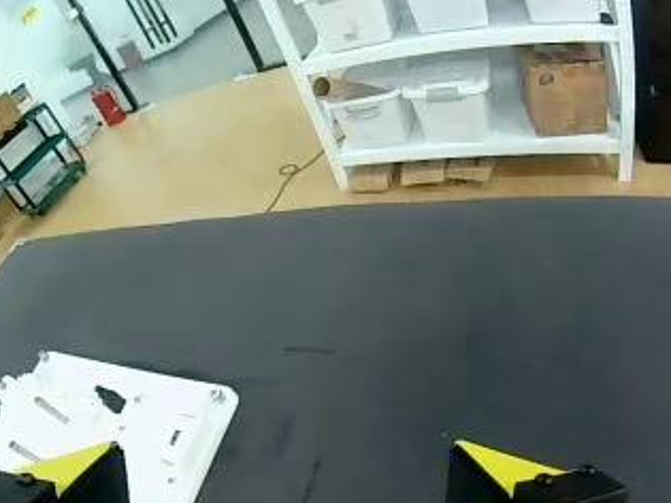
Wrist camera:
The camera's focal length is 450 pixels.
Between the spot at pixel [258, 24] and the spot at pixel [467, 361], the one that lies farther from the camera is the spot at pixel [258, 24].
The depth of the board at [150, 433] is 336 mm.
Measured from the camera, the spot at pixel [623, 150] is 1243 mm away.
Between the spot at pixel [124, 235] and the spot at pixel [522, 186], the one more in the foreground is the spot at pixel [124, 235].
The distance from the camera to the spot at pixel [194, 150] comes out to 2455 mm.
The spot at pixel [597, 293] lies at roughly 304 mm from the camera.
